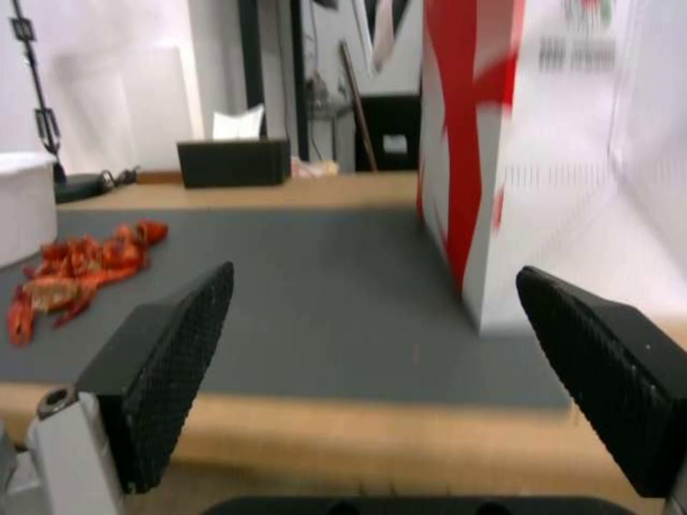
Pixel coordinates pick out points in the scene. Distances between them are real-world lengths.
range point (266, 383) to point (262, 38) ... 40 inches
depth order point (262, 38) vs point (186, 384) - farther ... point (262, 38)
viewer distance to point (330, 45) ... 101 inches
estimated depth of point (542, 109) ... 10 inches
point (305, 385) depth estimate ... 10 inches
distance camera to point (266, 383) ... 10 inches
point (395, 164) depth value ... 106 inches
